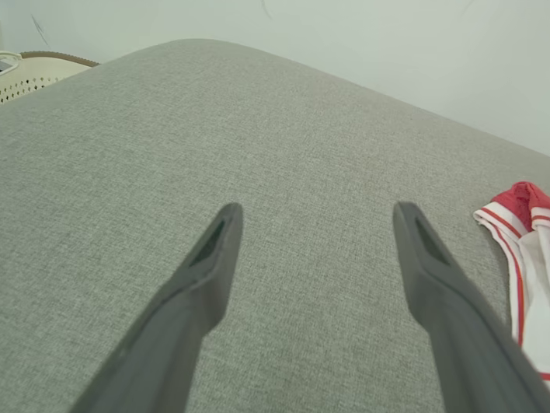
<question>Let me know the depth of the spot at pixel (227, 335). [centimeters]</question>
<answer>around 18.0 cm</answer>
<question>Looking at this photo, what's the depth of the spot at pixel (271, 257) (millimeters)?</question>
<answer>around 210 mm</answer>
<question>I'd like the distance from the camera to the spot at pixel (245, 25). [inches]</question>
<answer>around 24.3 in</answer>
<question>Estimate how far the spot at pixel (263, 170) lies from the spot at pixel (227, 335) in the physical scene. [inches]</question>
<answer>around 4.6 in</answer>
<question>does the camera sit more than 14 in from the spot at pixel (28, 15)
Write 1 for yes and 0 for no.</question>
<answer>1</answer>
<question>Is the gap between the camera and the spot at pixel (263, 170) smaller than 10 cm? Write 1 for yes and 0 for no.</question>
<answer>0</answer>
